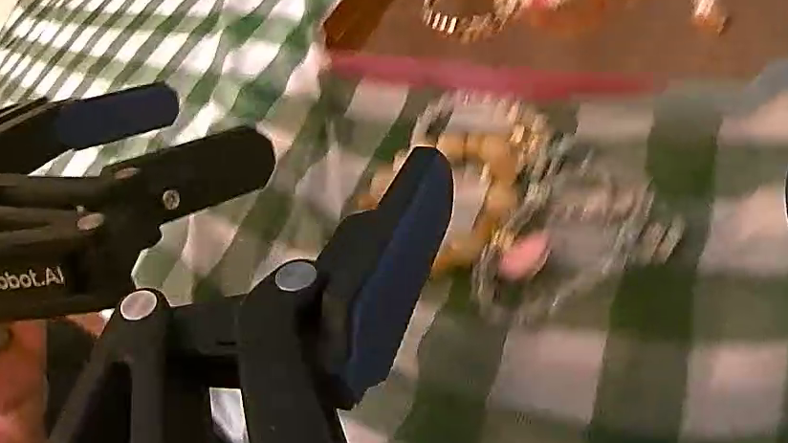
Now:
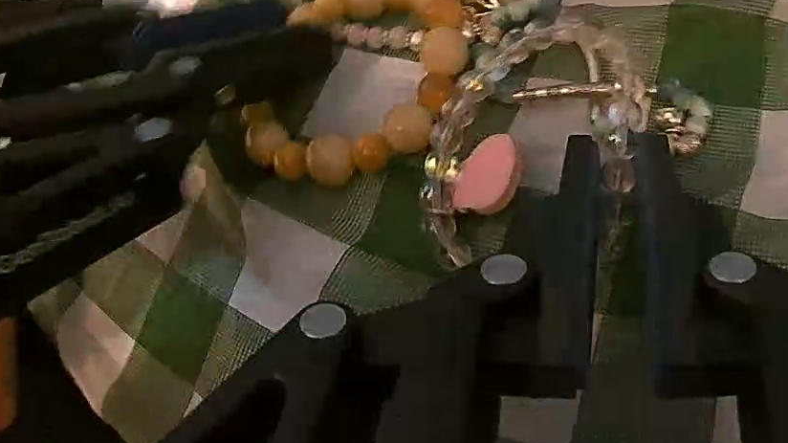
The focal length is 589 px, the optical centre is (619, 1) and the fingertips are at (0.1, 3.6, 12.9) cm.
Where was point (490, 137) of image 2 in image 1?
[534, 230]
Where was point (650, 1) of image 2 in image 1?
[636, 126]
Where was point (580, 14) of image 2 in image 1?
[589, 140]
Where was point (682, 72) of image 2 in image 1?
[659, 179]
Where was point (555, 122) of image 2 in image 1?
[576, 216]
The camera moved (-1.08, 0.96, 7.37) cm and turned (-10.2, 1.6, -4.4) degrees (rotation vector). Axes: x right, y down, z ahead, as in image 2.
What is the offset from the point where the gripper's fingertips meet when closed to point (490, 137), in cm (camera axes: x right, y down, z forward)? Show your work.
Same point in image 1: (534, 230)
Lens distortion: too large to triangulate
Estimated depth ≈ 12.8 cm
Right of the camera ≈ -2.9 cm
Down from the camera ≈ 3.1 cm
Offset = (right, down, depth) − fingertips = (-2.9, 3.1, 12.8) − (0.1, 3.6, 12.9) = (-3.0, -0.5, -0.1) cm
Between the fingers? maybe
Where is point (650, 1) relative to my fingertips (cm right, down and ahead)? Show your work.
Same point in image 1: (636, 126)
Lens distortion: small
Corrected for the turn = (636, 126) rotated by (10.2, -1.6, 4.4) degrees = (614, 20)
Parallax in x = 614 − 650 = -36 px
Pixels from centre = 614 − 619 = -5 px
Depth = (focal length × move right − pixels from centre × move ahead) ÷ parallax = (589 × (-1.08) − (-5) × 7.37) ÷ (-36) = (-636.12 − (-36.85)) ÷ (-36) = -599.27 ÷ (-36) = 16.6 cm
Right of the camera = (x − centre x) × depth ÷ focal length = (650 − 619) × 16.6 ÷ 589 = 0.9 cm
Down from the camera = (y − centre y) × depth ÷ focal length = (1 − 1) × 16.6 ÷ 589 = 0.0 cm
Offset = (right, down, depth) − fingertips = (0.9, 0.0, 16.6) − (0.1, 3.6, 12.9) = (0.8, -3.6, 3.7) cm
Between the fingers? no
